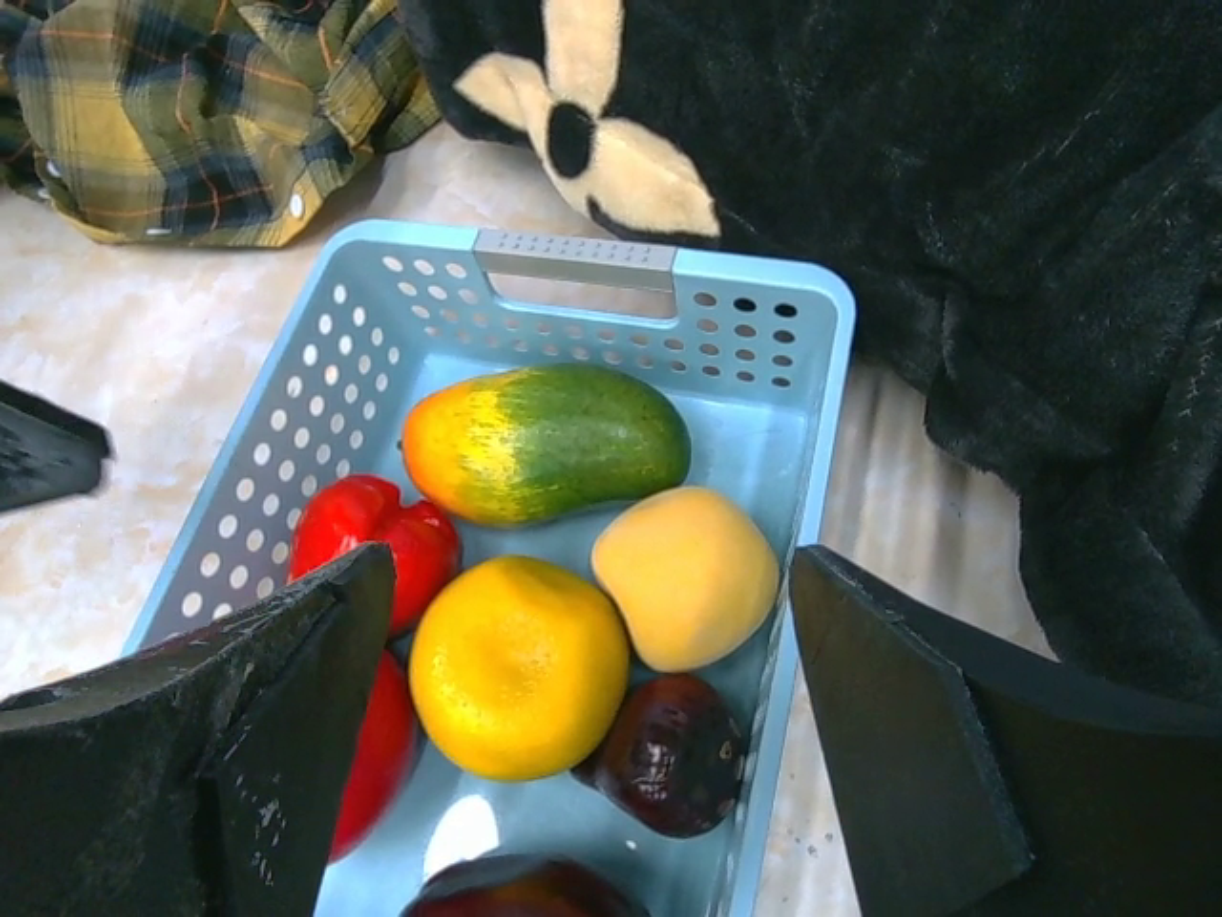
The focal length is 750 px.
Prompt: Would the yellow fruit near <520, 650> make it through a 3.4 cm-wide passage?
a) Yes b) No
Response: b

